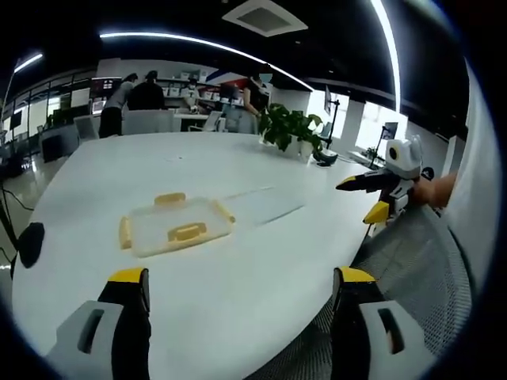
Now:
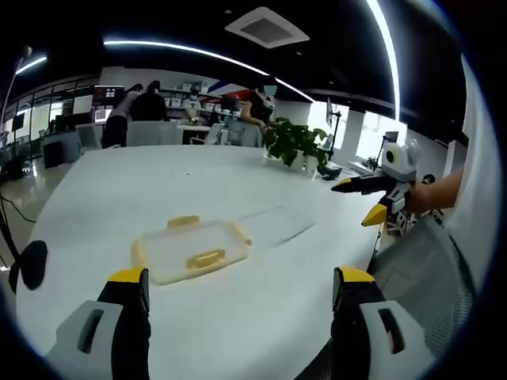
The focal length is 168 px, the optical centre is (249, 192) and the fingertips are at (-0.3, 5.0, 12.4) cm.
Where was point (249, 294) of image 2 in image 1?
[228, 269]
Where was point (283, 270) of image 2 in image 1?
[267, 248]
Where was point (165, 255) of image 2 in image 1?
[150, 230]
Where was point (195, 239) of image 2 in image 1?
[180, 215]
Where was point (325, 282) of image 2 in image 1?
[312, 263]
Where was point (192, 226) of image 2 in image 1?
[179, 204]
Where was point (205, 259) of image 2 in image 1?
[185, 231]
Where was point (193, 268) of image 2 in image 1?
[174, 241]
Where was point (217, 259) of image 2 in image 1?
[198, 232]
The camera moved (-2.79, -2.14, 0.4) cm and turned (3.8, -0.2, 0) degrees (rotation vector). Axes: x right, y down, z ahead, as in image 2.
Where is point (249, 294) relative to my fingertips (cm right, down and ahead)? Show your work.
In image 1: (228, 269)
Lens distortion: too large to triangulate
Depth ≈ 19.8 cm
Right of the camera ≈ 0.0 cm
Down from the camera ≈ 14.0 cm
From the fingertips = (right, down, depth) − fingertips = (0.0, 14.0, 19.8) − (-0.3, 5.0, 12.4) = (0.3, 9.0, 7.4) cm
If I closed now, would that point be between the fingertips? no
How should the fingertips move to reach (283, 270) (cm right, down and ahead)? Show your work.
In image 1: (267, 248)
Lens distortion: too large to triangulate
Depth ≈ 25.1 cm
Right of the camera ≈ 5.7 cm
Down from the camera ≈ 12.8 cm
From the fingertips = (right, down, depth) − fingertips = (5.7, 12.8, 25.1) − (-0.3, 5.0, 12.4) = (6.0, 7.8, 12.7) cm
If I closed now, would that point be between the fingertips? no
